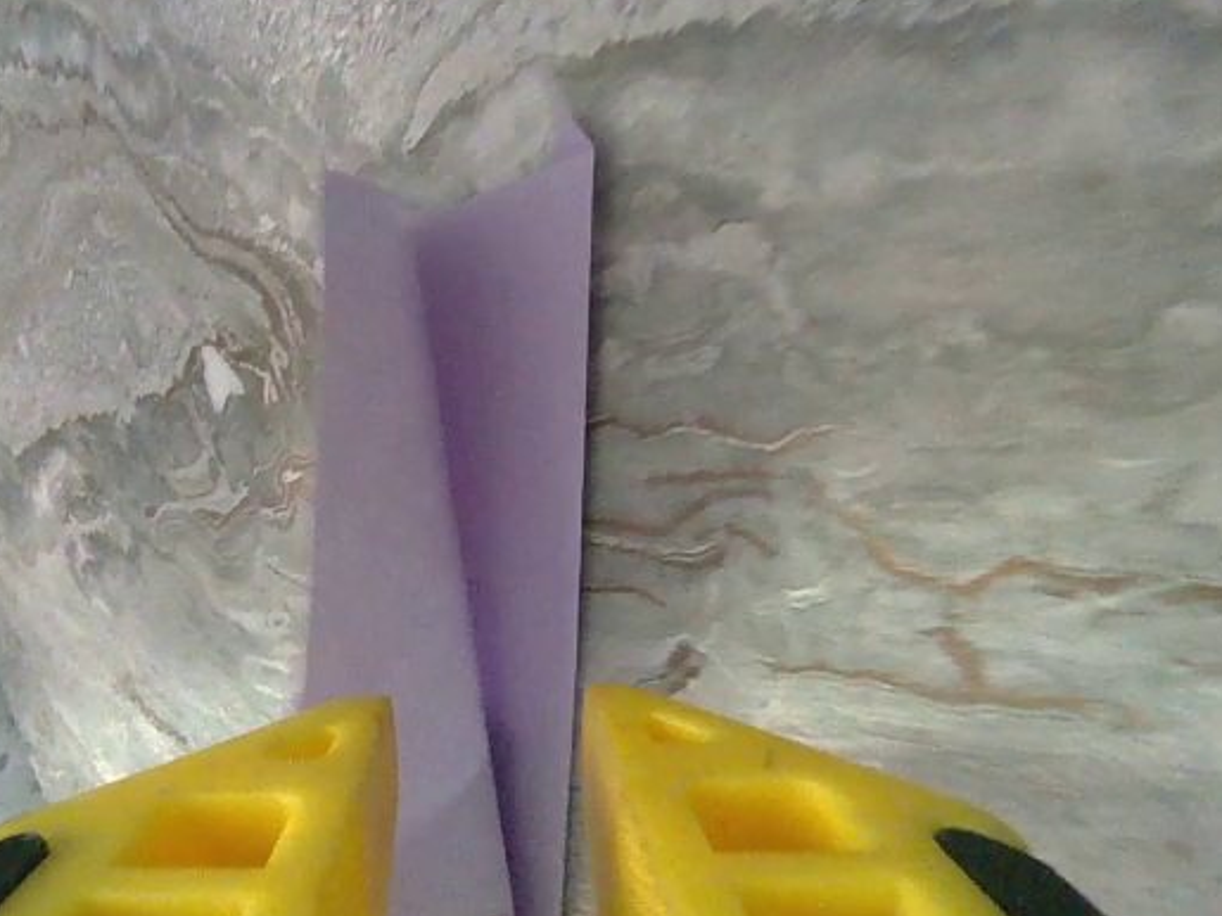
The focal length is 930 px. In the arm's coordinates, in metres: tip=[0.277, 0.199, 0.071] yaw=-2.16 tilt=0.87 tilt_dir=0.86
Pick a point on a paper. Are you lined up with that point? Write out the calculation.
Paper: at (454, 378)
Going straight down, the gripper lands at: (801, 546)
Offset right in the picture ≈ -0.071 m
Offset up in the picture ≈ 0.007 m
Picture right, in the arm's axes = (cos(yaw), sin(yaw)) = (cos(-2.16), sin(-2.16)) = (-0.556, -0.831)
Picture up, in the arm's axes = (-sin(yaw), cos(yaw)) = (0.831, -0.556)
Move = offset right × picture right + offset up × picture up = -0.071 × (-0.556, -0.831) + 0.007 × (0.831, -0.556) = (0.045, 0.055) m
Target = tip + move = (0.277, 0.199) + (0.045, 0.055) = (0.322, 0.254) m
Distance to move = √(0.045² + 0.055²) = 0.071 m
Lined up (within 0.02 m)? 0.071 ≥ 0.02, so no
